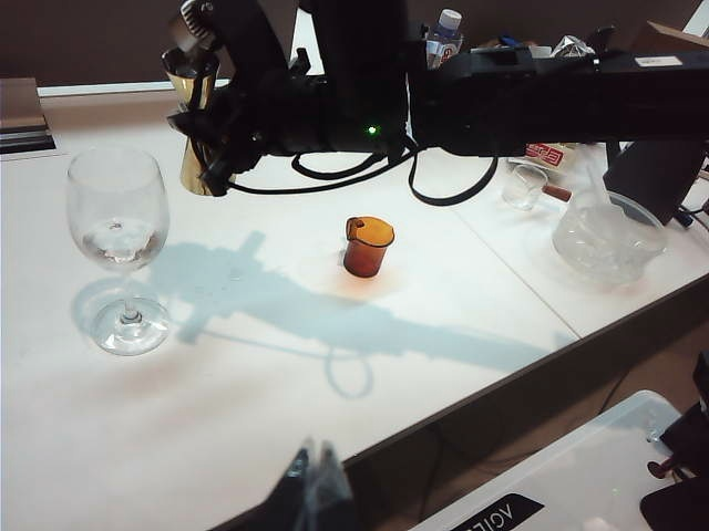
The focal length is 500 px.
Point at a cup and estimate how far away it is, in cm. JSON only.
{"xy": [370, 235], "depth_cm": 65.5}
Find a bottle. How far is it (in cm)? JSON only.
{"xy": [444, 41], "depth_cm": 80.4}
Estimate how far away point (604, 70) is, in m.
0.317
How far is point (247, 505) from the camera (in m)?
0.437
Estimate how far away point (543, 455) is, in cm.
55.4
